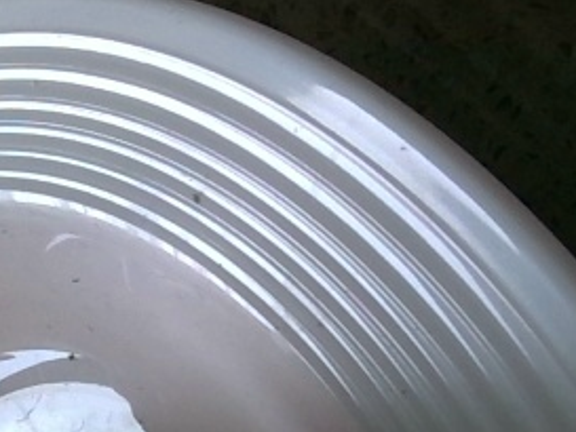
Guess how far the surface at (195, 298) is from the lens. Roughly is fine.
The distance from the camera to the surface at (195, 298) is 10 centimetres.
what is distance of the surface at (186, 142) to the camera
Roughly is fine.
The distance between the lens and the surface at (186, 142) is 9 centimetres.
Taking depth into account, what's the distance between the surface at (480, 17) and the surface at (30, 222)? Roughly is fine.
A straight line from the surface at (480, 17) to the surface at (30, 222) would be 7 centimetres long.
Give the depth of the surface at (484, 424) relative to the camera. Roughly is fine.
In this image, the depth of the surface at (484, 424) is roughly 8 centimetres.
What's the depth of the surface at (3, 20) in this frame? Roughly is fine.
The z-distance from the camera to the surface at (3, 20) is 11 centimetres.
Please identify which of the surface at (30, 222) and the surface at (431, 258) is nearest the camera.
Of the surface at (431, 258) and the surface at (30, 222), the one nearer the lens is the surface at (431, 258).
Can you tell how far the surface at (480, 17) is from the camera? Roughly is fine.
The z-distance from the camera to the surface at (480, 17) is 11 centimetres.
